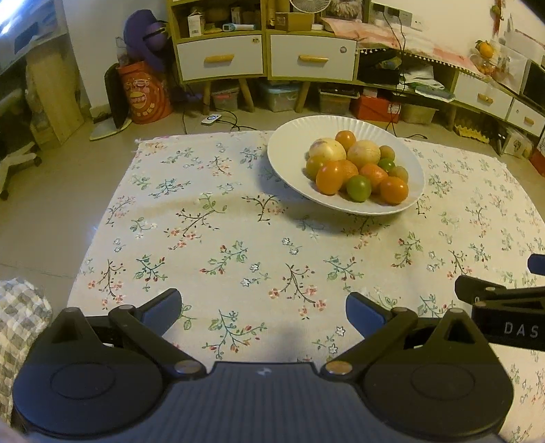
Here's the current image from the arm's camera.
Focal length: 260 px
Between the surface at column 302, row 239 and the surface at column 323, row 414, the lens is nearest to the surface at column 323, row 414.
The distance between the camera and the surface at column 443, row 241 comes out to 265 mm.
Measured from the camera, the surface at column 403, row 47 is 816 mm away.
